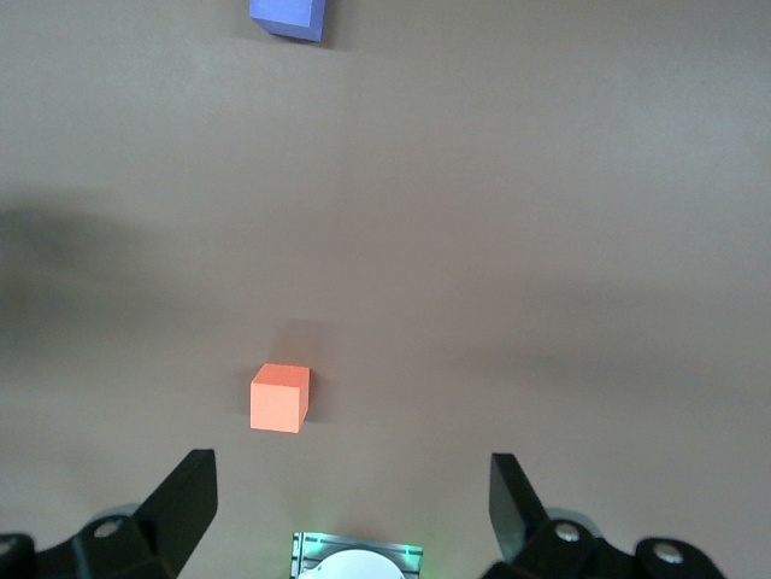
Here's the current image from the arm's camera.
With y measured upward from the image's bottom edge, which of the orange block at pixel (280, 397) or the purple block at pixel (289, 18) comes first when sorting by y descending? Answer: the purple block
If you index the photo as a matrix with rows counted from the top, does the orange block at pixel (280, 397) sit in a later row than the purple block at pixel (289, 18)? Answer: yes
